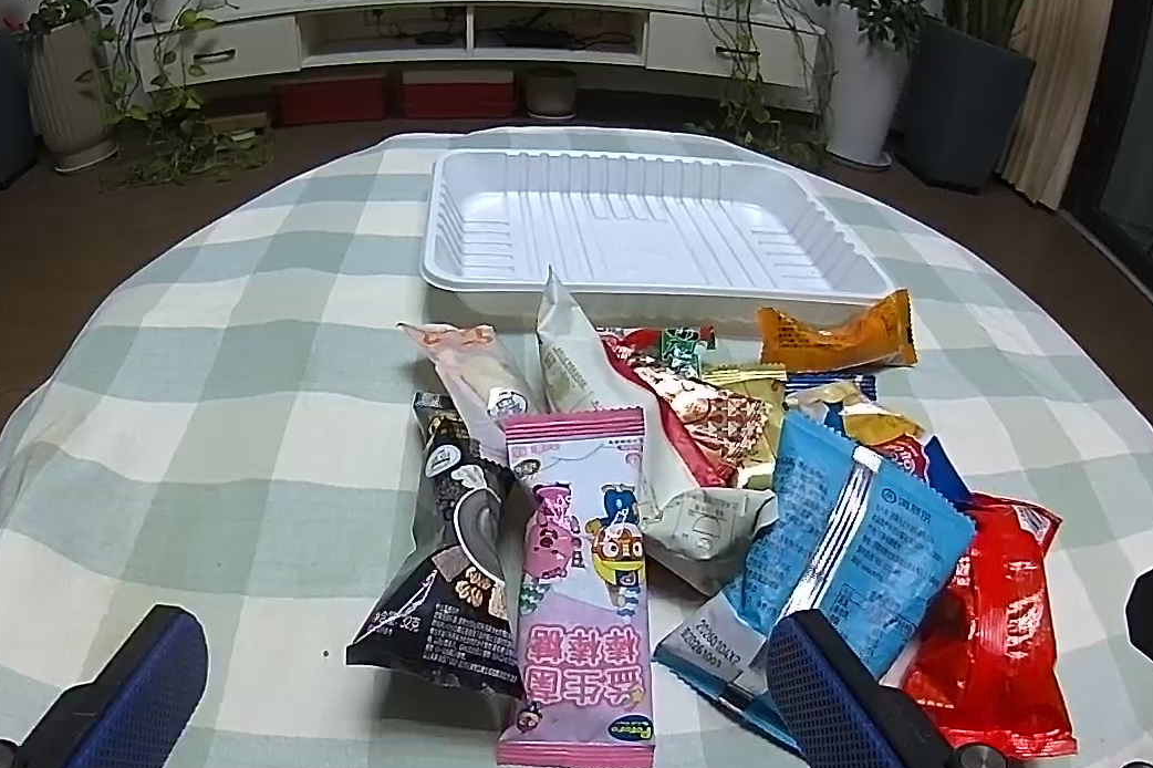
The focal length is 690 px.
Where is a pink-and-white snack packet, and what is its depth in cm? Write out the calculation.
Location: (582, 598)
Edge pixels: (520, 588), (645, 588)
Span in the image = 645 − 520 = 125 px
Actual span ≈ 4.0 cm
Depth = focal length × actual span ÷ span in the image = 690 × 4.0 ÷ 125 = 22.1 cm
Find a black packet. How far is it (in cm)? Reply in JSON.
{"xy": [440, 622], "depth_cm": 19.4}
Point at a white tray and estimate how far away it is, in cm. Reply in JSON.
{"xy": [650, 238], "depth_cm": 44.4}
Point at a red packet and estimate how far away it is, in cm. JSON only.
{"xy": [982, 677], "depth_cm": 17.2}
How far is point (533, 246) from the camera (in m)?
0.434
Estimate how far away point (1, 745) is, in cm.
6.2
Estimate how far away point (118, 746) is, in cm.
7.2
